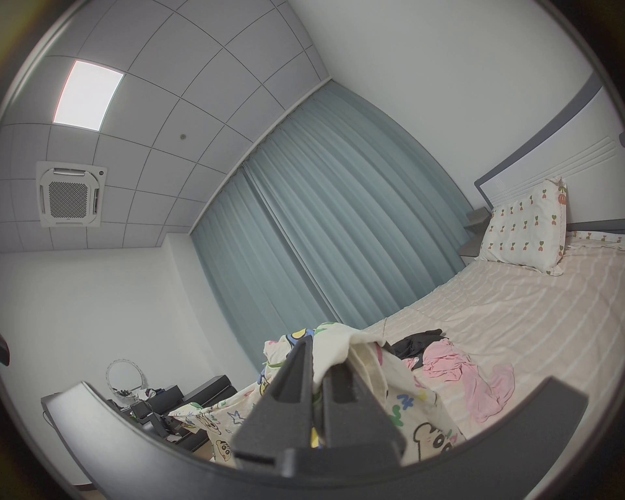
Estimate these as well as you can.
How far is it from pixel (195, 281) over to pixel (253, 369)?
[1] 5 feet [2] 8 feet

[1]

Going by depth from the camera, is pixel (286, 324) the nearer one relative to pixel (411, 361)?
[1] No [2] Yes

[1]

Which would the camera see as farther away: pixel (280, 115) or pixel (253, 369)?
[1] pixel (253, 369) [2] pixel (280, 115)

[1]

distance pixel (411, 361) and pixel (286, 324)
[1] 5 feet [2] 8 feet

[1]

